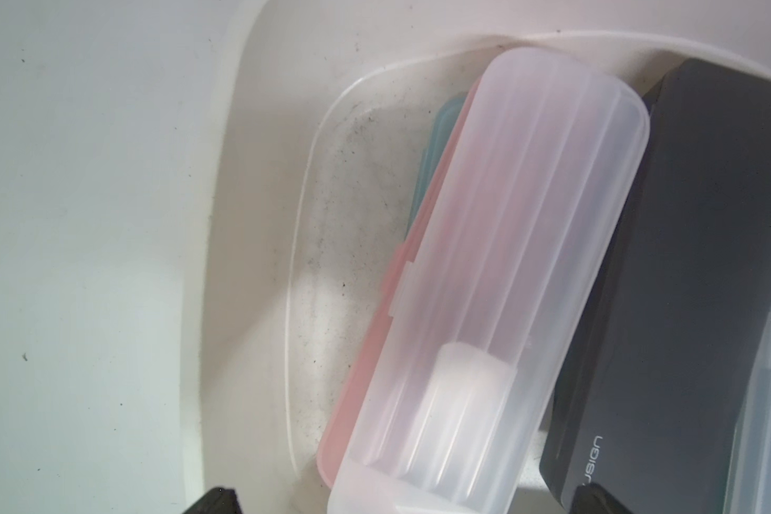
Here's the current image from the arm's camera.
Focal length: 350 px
Straight-line range from the fingertips to the black case seen at (655, 373): 12.8 centimetres.
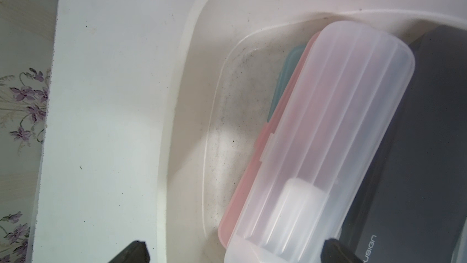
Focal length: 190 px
Straight-line range from the fingertips to the pink pencil case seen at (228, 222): 7.3 centimetres.
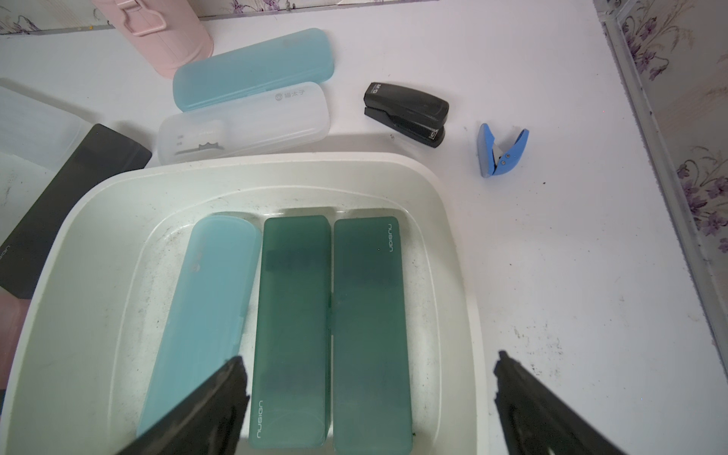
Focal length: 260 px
Straight-line range from the fingertips to the blue clip: 26.5 centimetres.
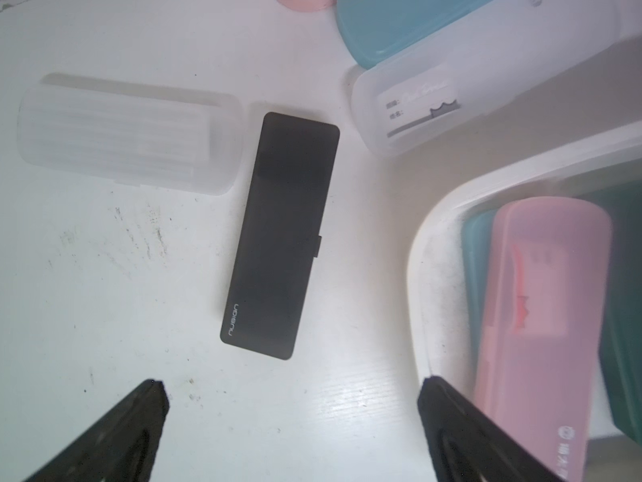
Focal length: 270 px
Straight-line range from the fingertips to the pink case seen at (549, 253): 22.4 centimetres.
